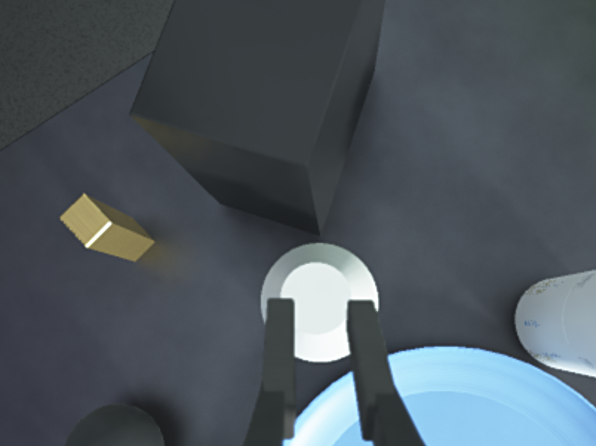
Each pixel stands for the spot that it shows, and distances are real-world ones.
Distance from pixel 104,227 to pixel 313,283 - 5.0 inches
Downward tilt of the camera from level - 80°
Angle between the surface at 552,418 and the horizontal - 21°
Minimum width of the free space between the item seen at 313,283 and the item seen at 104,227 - 3.5 inches
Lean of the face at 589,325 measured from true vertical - 0°
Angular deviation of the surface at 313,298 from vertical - 90°
